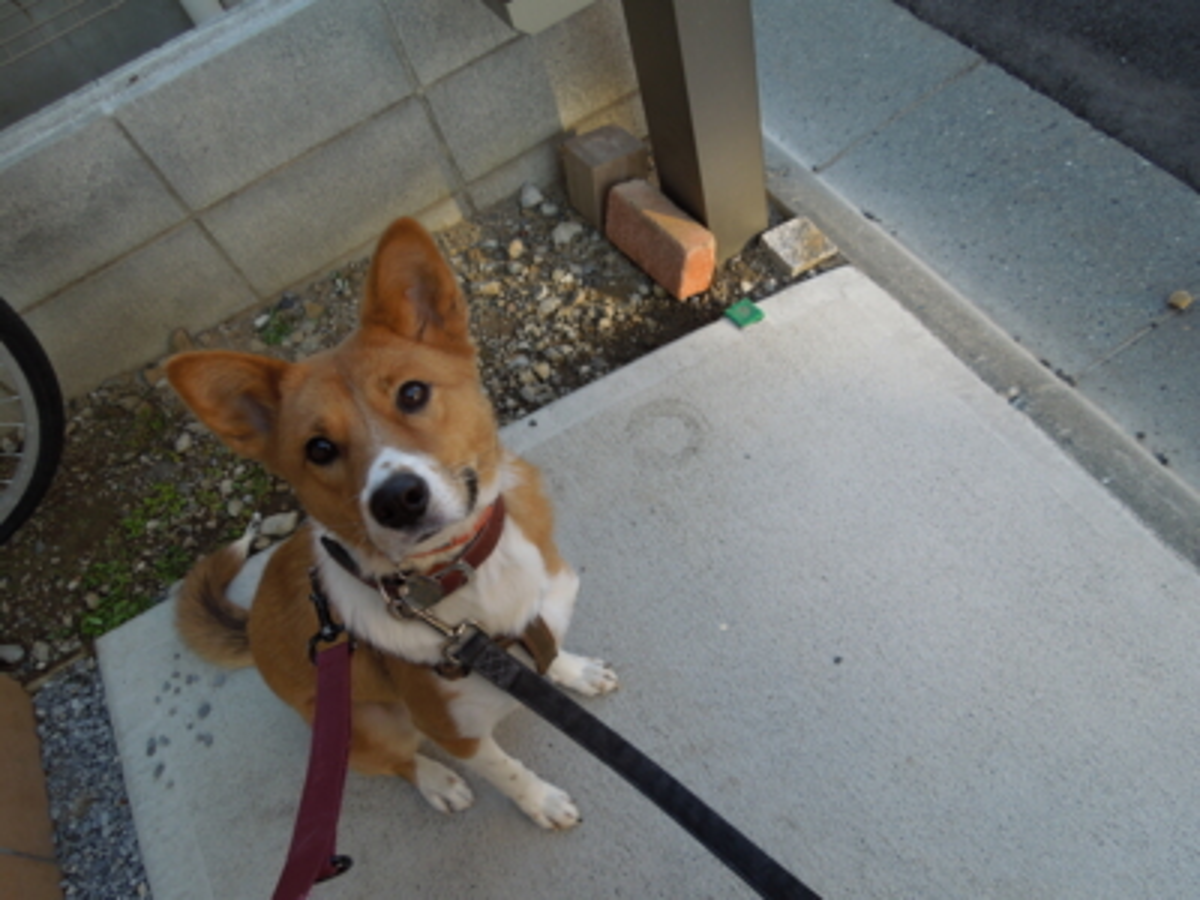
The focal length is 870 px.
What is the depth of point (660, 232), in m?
1.37
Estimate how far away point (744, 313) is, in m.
1.33
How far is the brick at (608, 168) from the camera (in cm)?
148.2
